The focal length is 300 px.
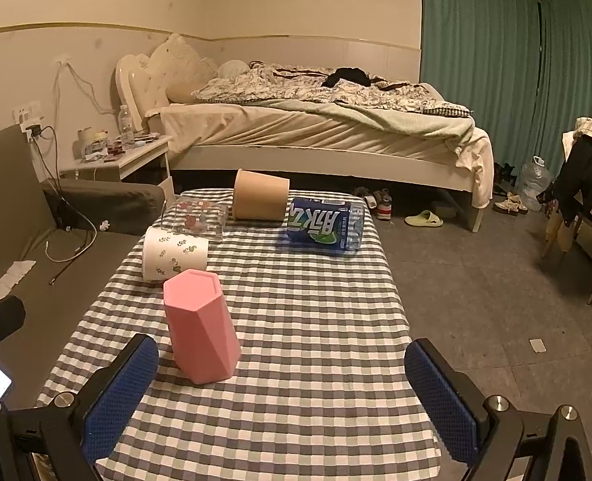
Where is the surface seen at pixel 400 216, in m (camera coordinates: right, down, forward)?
(0.619, -0.146, 1.675)

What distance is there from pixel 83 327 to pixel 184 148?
1.367 meters

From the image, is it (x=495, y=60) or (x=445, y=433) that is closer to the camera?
(x=445, y=433)

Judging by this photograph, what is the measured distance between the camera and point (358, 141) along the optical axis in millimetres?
1411

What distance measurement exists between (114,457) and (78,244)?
0.843m

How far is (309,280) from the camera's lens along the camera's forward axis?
0.381 metres

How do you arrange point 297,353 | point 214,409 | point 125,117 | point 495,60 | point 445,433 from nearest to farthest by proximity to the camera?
1. point 445,433
2. point 214,409
3. point 297,353
4. point 125,117
5. point 495,60

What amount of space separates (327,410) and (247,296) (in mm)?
172

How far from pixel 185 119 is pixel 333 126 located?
2.572 ft

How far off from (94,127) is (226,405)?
155.7 cm

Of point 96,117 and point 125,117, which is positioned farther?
point 96,117

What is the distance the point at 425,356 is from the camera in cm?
9.0

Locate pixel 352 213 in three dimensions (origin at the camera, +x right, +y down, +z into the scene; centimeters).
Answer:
(8.0, -3.8, 41.1)

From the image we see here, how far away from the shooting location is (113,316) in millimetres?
302

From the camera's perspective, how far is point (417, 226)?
158.7cm

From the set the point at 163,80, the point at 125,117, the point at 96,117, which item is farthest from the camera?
the point at 163,80

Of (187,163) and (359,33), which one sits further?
(359,33)

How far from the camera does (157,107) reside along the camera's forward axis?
5.040ft

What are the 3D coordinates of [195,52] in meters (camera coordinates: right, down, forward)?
(-0.809, -1.579, 2.012)

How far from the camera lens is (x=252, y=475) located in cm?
17.3

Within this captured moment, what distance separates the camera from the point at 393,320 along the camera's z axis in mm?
323

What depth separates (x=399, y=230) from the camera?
1536 mm

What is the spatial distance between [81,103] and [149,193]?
2.709 ft
